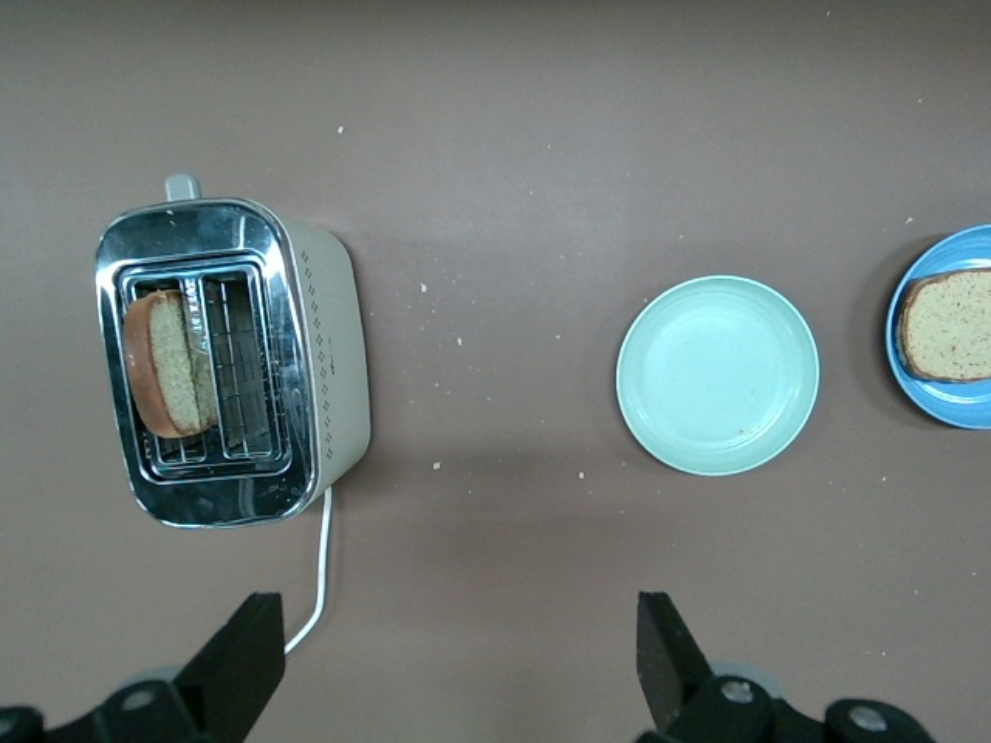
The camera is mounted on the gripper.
Query: The toaster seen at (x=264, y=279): still ahead of the fingertips after they advance 0.4 meters in the direction they face?
Result: no
Query: Distance, please: fingertips to the bread slice seen at (x=174, y=390). (in meters) Leave out the unit.
Result: 0.335
Query: The gripper needs to line up with the toaster; what side-to-side move does that take? (in meters) Leave out the unit. Positive means right.
Result: -0.162
